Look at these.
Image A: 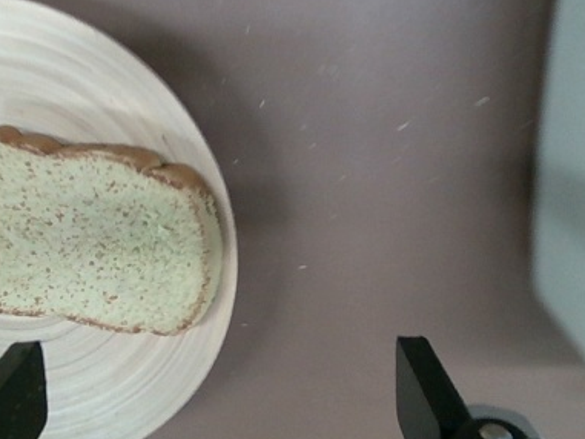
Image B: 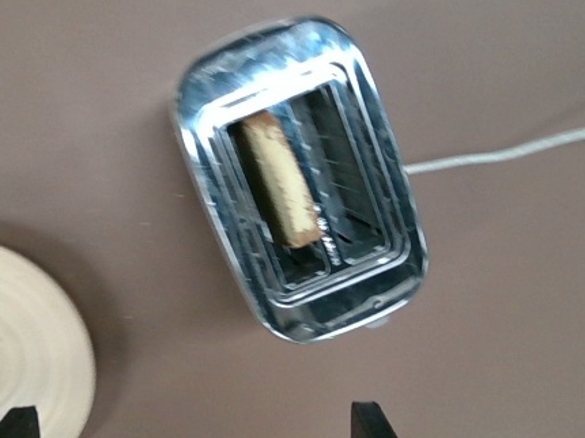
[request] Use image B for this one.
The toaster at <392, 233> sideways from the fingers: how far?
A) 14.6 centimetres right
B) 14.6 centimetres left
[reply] A)
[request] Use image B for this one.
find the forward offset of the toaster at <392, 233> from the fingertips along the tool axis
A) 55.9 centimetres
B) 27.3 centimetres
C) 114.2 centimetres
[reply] B)
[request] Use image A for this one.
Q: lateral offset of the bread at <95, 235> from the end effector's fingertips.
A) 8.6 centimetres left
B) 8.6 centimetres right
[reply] A)
